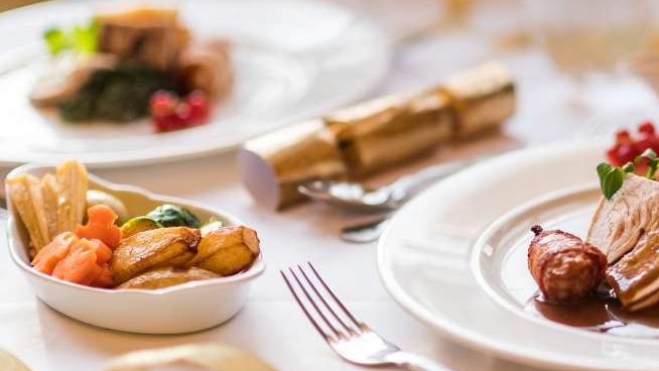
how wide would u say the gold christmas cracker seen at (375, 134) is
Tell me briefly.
That'd be about 4.1 cm.
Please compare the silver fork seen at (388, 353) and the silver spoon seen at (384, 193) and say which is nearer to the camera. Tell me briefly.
the silver fork
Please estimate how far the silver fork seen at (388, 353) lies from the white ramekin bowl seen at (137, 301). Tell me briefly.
Around 12.3 cm.
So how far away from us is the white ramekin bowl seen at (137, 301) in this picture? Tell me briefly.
Maybe 81.8 cm.
